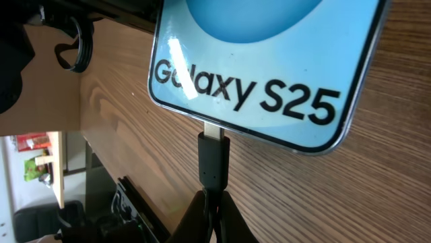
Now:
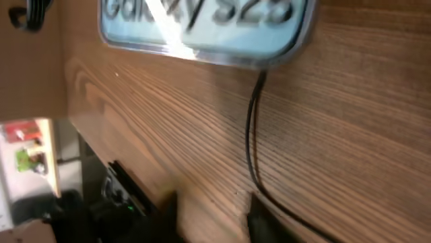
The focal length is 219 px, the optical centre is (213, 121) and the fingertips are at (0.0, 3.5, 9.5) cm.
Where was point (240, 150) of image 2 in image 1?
[254, 174]
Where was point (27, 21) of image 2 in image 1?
[75, 64]
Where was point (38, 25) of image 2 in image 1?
[84, 67]
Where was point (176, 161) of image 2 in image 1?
[188, 182]
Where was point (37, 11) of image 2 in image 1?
[85, 56]
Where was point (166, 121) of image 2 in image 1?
[179, 142]
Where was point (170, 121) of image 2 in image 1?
[184, 142]
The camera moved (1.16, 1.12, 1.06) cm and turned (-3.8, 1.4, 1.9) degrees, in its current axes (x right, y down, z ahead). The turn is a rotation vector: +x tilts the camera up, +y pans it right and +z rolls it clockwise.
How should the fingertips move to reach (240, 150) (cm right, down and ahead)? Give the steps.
Match in image 1: (254, 174)
Lens distortion: small
With the camera's turn undone = (254, 174) rotated by (3.8, -1.4, -1.9) degrees = (249, 157)
Shift in x = 249 - 240 = 9 px, too small to triangulate
Estimated depth ≈ 23.9 cm
Right of the camera = (x - centre x) × depth / focal length = (240 - 213) × 23.9 / 219 = 2.9 cm
Down from the camera = (y - centre y) × depth / focal length = (150 - 121) × 23.9 / 219 = 3.2 cm
Offset = (right, down, depth) - fingertips = (2.9, 3.2, 23.9) - (0.0, 3.5, 9.5) = (2.9, -0.3, 14.4) cm
Between the fingers? no
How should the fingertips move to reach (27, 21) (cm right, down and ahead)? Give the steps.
Match in image 1: (75, 64)
Lens distortion: small
With the camera's turn undone = (75, 64) rotated by (3.8, -1.4, -1.9) degrees = (62, 52)
Shift in x = 62 - 27 = 35 px
Pixels from centre = 62 - 213 = -151 px
Depth = (focal length × move right - pixels from centre × move ahead) / shift = (219 × 1.16 - (-151) × 1.06) / 35 = (254.04 - (-160.06)) / 35 = 414.1 / 35 = 11.8 cm
Right of the camera = (x - centre x) × depth / focal length = (27 - 213) × 11.8 / 219 = -10.0 cm
Down from the camera = (y - centre y) × depth / focal length = (21 - 121) × 11.8 / 219 = -5.4 cm
Offset = (right, down, depth) - fingertips = (-10.0, -5.4, 11.8) - (0.0, 3.5, 9.5) = (-10.0, -8.9, 2.3) cm
Between the fingers? no
